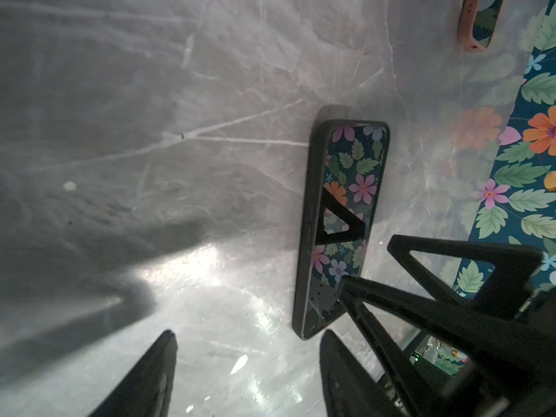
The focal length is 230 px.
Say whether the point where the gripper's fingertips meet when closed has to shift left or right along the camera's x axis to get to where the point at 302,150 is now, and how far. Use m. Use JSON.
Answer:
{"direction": "right", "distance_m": 0.026}

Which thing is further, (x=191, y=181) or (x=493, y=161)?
(x=493, y=161)

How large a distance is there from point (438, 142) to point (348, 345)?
278 mm

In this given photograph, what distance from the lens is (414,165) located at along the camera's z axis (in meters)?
0.260

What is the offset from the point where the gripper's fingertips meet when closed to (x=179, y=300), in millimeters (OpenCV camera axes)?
(-34, -11, 12)

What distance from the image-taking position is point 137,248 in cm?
8.5

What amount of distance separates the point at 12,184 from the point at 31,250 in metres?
0.020

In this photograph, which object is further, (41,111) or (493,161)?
(493,161)

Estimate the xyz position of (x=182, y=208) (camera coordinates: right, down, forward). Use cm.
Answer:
(-4.1, 0.0, 9.4)

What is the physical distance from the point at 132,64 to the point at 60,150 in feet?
0.111

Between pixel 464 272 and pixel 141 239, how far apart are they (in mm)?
780

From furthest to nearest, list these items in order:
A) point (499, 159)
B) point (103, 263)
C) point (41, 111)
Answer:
point (499, 159) → point (103, 263) → point (41, 111)

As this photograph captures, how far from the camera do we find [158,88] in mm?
77

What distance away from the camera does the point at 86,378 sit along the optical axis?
0.083 metres

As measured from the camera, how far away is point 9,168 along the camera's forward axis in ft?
0.183

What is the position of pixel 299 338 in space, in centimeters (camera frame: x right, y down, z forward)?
(1.6, 9.9, 19.1)

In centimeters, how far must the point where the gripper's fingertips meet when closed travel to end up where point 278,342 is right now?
8.9

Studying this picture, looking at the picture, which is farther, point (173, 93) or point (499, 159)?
point (499, 159)

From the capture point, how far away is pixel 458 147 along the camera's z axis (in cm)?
34.5

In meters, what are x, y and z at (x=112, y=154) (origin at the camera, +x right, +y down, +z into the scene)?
(-0.056, -0.017, 0.072)

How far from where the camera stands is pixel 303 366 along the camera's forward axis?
0.682 feet

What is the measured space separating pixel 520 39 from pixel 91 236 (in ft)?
1.997

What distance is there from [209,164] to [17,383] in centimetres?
9.9

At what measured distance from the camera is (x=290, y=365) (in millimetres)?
192

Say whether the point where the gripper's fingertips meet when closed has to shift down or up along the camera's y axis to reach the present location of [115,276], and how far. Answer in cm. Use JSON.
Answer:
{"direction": "up", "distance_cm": 2.8}

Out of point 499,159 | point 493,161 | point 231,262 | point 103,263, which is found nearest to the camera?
point 103,263

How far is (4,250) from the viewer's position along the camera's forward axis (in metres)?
0.059
